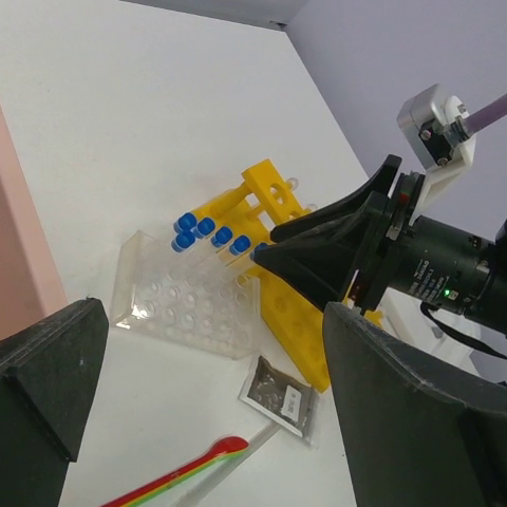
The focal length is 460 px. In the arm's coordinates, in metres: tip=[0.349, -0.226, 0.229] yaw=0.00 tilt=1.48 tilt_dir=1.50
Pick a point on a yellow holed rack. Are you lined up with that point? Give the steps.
Yellow holed rack: pixel (294, 319)
Going straight down, the gripper lands at: (22, 425)
Gap right in the image ≈ 0.244 m
Gap up in the image ≈ 0.142 m
Image right, in the arm's axes = (cos(yaw), sin(yaw)) = (cos(0.00), sin(0.00)) = (1.000, 0.000)
Image up, in the arm's axes = (-sin(yaw), cos(yaw)) = (0.000, 1.000)
Move = gap right × image right + gap up × image up = 0.244 × (1.000, 0.000) + 0.142 × (0.000, 1.000) = (0.244, 0.142) m
Target = tip + move = (0.349, -0.226) + (0.244, 0.142) = (0.593, -0.084) m
Distance to move = √(0.244² + 0.142²) = 0.282 m
Lined up (within 0.02 m)? 0.282 ≥ 0.02, so no
